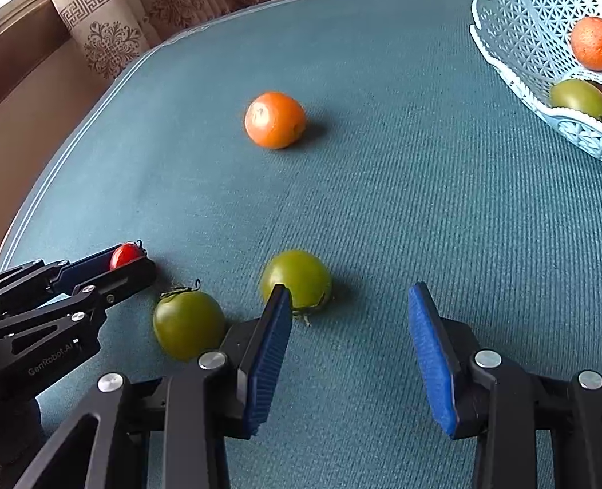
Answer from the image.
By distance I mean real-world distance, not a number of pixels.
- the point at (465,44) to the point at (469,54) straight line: 0.7in
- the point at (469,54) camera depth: 8.5in
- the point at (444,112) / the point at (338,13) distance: 9.3in
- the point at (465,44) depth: 8.9in
